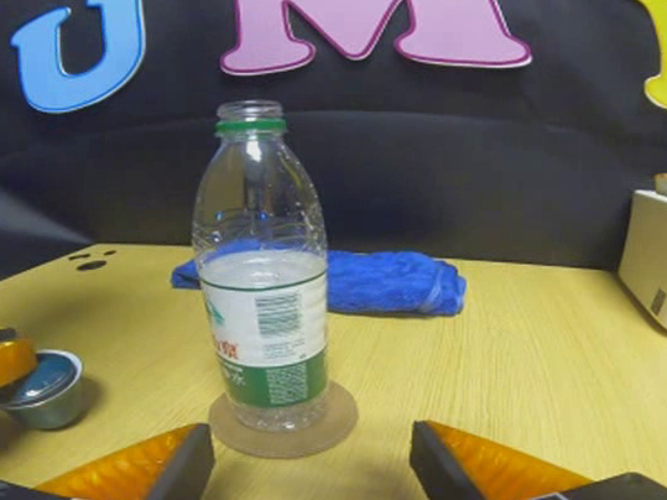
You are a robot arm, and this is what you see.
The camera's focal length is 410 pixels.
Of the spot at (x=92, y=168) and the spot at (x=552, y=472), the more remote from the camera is the spot at (x=92, y=168).
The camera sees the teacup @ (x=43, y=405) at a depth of 19.4 cm.
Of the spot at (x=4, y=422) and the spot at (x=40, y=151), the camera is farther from the spot at (x=40, y=151).
